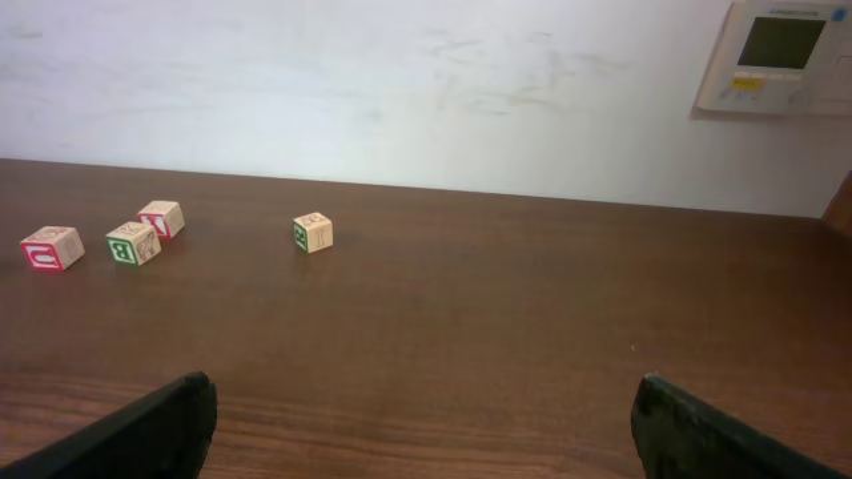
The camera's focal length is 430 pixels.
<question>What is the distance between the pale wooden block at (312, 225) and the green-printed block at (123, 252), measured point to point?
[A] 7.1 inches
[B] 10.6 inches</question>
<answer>[A]</answer>
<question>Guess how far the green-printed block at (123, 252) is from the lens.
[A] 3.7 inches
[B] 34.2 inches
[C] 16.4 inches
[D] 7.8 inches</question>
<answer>[C]</answer>
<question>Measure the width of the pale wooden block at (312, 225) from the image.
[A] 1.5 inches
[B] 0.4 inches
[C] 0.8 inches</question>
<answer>[A]</answer>
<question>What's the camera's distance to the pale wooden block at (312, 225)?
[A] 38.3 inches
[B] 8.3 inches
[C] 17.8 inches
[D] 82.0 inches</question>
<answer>[C]</answer>
